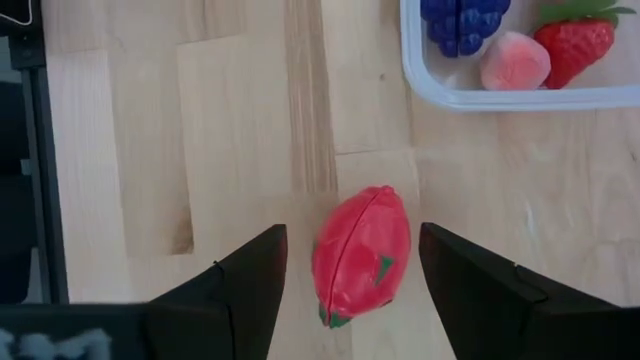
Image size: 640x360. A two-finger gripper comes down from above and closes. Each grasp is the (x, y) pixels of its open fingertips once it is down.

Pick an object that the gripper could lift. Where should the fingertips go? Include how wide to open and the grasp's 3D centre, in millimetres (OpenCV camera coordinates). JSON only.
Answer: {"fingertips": [[296, 254], [428, 249]], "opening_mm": 71, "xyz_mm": [22, 38, 176]}

